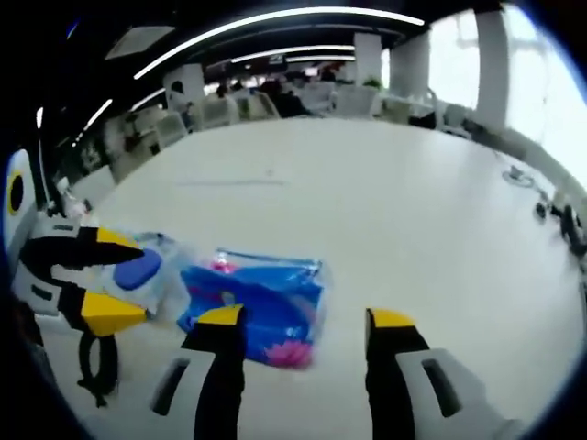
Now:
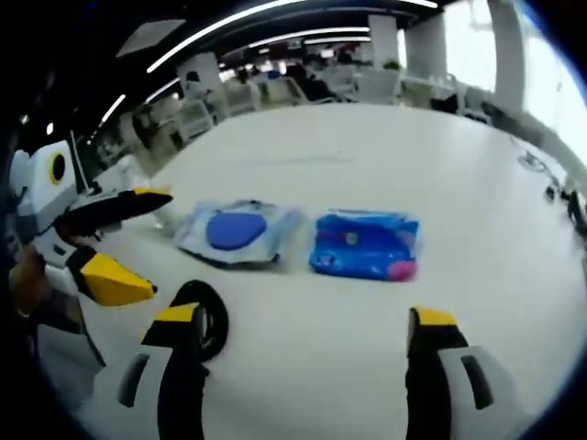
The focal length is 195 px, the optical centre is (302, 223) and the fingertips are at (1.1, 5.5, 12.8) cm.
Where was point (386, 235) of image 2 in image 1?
[273, 298]
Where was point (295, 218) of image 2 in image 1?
[184, 260]
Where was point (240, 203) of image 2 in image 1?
[147, 237]
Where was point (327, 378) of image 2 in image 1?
out of view
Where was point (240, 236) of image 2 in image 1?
[135, 275]
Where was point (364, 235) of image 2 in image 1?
[244, 296]
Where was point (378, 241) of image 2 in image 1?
[263, 305]
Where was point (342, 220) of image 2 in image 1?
[213, 274]
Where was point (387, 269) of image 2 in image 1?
[269, 351]
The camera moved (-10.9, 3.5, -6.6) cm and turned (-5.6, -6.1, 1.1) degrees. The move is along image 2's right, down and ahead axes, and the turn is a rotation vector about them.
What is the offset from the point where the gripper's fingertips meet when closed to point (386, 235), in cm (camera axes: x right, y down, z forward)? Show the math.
In image 1: (273, 298)
Lens distortion: too large to triangulate
Depth by eye ≈ 22.5 cm
Right of the camera ≈ 10.3 cm
Down from the camera ≈ 1.4 cm
From the fingertips = (right, down, depth) - fingertips = (10.3, 1.4, 22.5) - (1.1, 5.5, 12.8) = (9.2, -4.1, 9.7) cm
Between the fingers? no
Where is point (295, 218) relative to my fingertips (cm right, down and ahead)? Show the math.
In image 1: (184, 260)
Lens distortion: too large to triangulate
Depth by eye ≈ 27.2 cm
Right of the camera = (x - centre x) * depth / focal length = (295 - 302) * 27.2 / 195 = -1.0 cm
Down from the camera = (y - centre y) * depth / focal length = (218 - 223) * 27.2 / 195 = -0.7 cm
From the fingertips = (right, down, depth) - fingertips = (-1.0, -0.7, 27.2) - (1.1, 5.5, 12.8) = (-2.1, -6.2, 14.4) cm
Between the fingers? no
